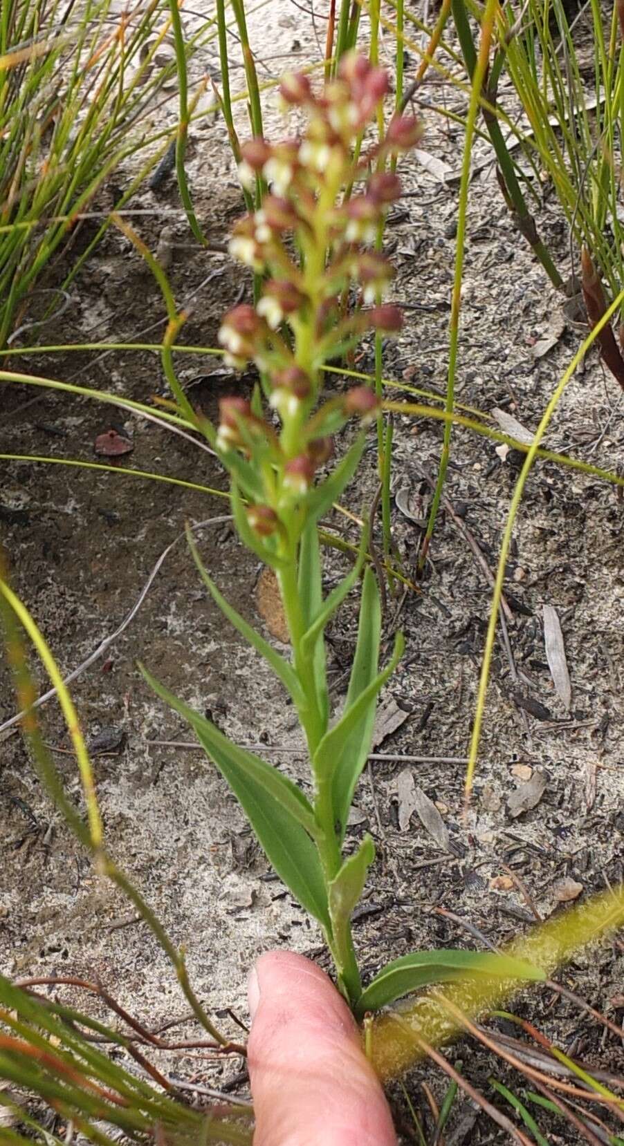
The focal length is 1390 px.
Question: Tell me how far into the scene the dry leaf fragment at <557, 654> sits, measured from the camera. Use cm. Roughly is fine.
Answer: Close to 30 cm.

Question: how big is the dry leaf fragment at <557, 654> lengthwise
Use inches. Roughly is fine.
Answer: Around 1 in long.

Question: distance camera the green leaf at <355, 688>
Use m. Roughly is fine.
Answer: 0.22 m from the camera.

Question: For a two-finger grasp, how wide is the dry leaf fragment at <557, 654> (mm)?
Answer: 4 mm or so.

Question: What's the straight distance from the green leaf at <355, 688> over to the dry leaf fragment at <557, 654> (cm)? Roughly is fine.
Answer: About 9 cm apart.

